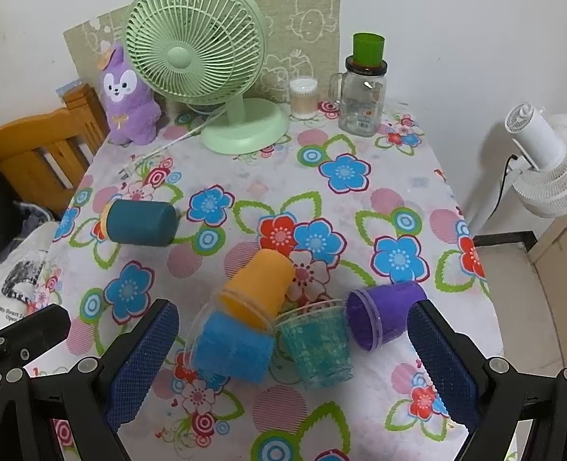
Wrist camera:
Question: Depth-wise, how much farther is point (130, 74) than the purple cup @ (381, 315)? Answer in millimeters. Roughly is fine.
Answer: 210

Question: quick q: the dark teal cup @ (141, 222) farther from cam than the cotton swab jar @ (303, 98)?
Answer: nope

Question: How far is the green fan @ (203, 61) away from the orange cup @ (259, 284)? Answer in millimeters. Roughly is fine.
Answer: 284

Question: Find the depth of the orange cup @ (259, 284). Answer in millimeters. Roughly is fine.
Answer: 297

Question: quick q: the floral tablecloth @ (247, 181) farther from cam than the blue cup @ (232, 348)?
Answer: yep

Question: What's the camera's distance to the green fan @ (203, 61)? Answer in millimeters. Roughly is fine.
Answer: 326

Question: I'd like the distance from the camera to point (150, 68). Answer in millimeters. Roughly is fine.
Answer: 344

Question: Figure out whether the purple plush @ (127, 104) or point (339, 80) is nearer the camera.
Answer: purple plush @ (127, 104)

